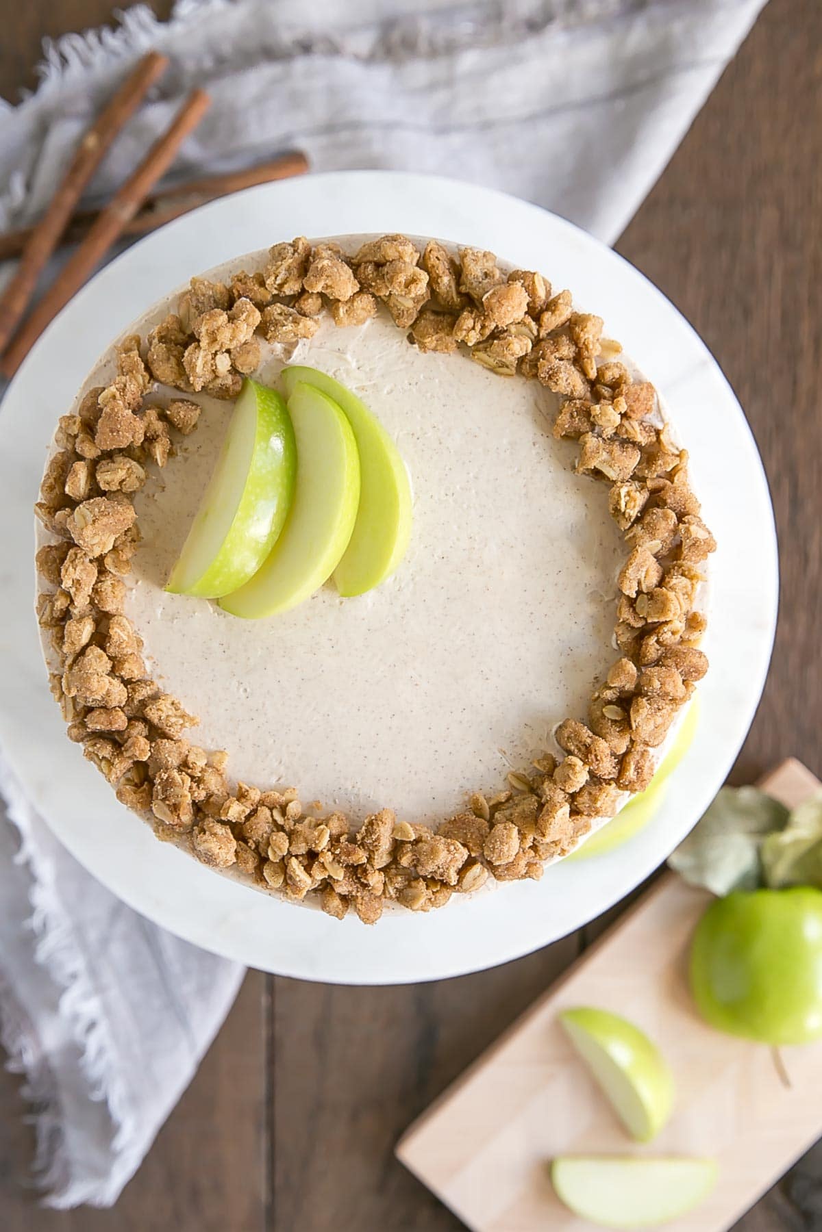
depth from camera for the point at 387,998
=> Roughly 70.8 cm.
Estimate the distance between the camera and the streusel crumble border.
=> I'd say 53.3 cm.
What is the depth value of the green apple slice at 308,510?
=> Somewhere near 52.0 cm.
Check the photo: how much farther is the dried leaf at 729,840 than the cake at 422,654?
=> 10.2 cm, approximately.
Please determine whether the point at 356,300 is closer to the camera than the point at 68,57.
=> Yes.
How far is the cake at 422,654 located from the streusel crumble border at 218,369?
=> 11.2 cm or so.
